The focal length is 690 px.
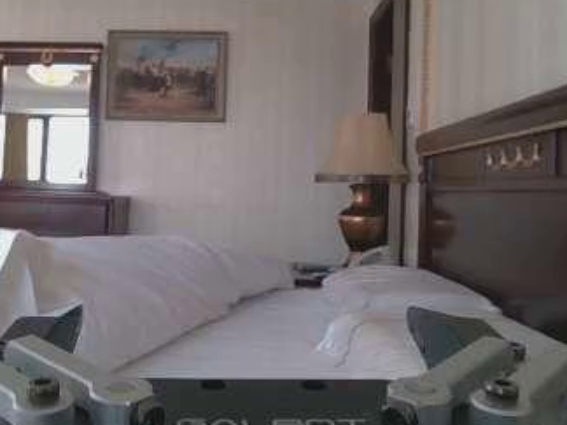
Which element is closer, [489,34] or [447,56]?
[489,34]

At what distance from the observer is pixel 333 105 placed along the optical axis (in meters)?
4.53

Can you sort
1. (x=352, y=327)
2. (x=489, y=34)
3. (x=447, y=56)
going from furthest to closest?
(x=447, y=56) → (x=489, y=34) → (x=352, y=327)

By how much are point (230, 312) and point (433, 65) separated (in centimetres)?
143.5

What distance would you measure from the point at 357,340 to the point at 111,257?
1.865 ft

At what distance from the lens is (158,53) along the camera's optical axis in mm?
4478

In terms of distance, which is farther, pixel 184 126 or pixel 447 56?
pixel 184 126

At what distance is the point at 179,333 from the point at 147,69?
3115 millimetres

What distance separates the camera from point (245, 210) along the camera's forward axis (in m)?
4.54

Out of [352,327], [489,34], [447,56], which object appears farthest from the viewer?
[447,56]

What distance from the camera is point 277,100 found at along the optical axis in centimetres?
452.4

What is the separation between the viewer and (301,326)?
1959mm

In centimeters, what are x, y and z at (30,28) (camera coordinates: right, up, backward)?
(-171.8, 124.8, -444.5)

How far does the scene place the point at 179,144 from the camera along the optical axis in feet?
14.80

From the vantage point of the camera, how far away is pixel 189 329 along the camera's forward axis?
1784 millimetres

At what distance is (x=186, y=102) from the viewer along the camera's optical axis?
4496mm

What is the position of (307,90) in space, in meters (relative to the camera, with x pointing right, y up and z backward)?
(0.149, 0.811, -4.528)

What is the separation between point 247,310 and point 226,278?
7.41 inches

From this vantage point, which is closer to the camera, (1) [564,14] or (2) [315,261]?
(1) [564,14]

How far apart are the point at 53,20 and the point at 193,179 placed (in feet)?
4.75

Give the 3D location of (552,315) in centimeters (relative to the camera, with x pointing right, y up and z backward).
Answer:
(59.1, -22.6, -160.5)

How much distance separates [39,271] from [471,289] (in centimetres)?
142.5

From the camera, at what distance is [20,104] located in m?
4.41
